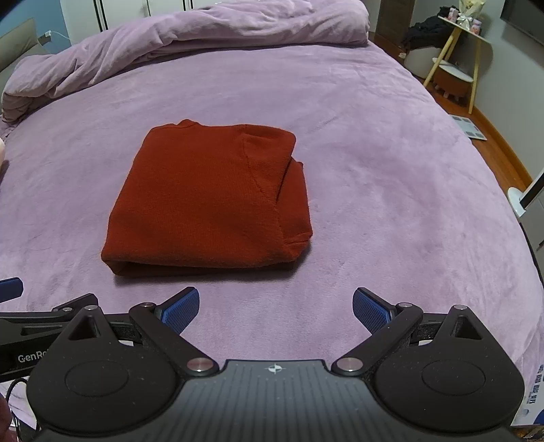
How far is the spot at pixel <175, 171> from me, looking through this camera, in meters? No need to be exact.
0.29
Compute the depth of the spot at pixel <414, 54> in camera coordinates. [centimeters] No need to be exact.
156
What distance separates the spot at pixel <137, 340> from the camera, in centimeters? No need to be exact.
8
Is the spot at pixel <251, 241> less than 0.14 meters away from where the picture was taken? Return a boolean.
false
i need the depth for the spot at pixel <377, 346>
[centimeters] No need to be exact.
6
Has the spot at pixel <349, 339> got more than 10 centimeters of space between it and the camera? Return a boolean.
true
